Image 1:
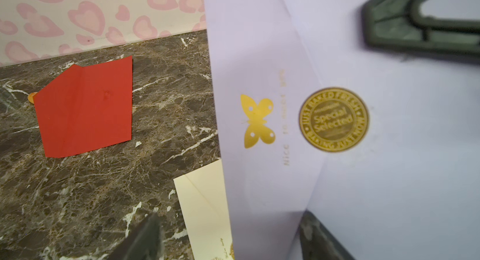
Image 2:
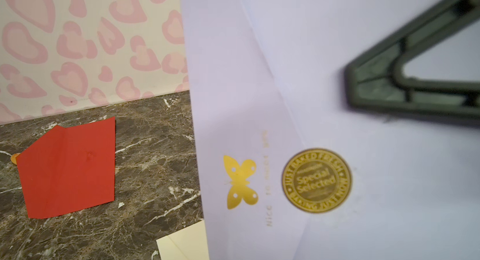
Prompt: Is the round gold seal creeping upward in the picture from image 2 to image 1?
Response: yes

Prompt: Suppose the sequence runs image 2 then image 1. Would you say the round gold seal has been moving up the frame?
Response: yes

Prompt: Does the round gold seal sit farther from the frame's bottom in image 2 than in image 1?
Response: no

